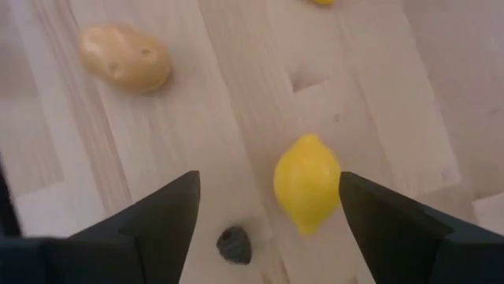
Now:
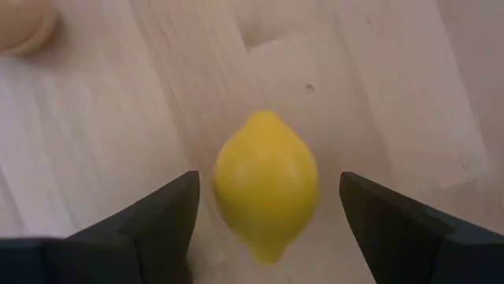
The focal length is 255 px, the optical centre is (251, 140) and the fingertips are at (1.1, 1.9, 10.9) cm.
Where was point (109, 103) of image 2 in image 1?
[198, 122]
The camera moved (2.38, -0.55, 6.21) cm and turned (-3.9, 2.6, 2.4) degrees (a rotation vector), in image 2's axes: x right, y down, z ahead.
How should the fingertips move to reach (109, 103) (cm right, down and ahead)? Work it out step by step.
In image 1: (198, 122)
Lens distortion: small
Corrected for the turn = (198, 122) rotated by (3.9, -2.6, -2.4) degrees = (184, 107)
Parallax in x = 184 - 109 = 75 px
Pixels from centre = 184 - 251 = -67 px
Depth = (focal length * move right - pixels from centre * move ahead) / parallax = (255 * 2.38 - (-67) * 6.21) / 75 = (606.9 - (-416.07)) / 75 = 1022.97 / 75 = 13.6 cm
Right of the camera = (x - centre x) * depth / focal length = (109 - 251) * 13.6 / 255 = -7.6 cm
Down from the camera = (y - centre y) * depth / focal length = (103 - 140) * 13.6 / 255 = -2.0 cm
From the fingertips = (right, down, depth) - fingertips = (-7.6, -2.0, 13.6) - (1.1, 1.9, 10.9) = (-8.7, -3.9, 2.7) cm
Between the fingers? no
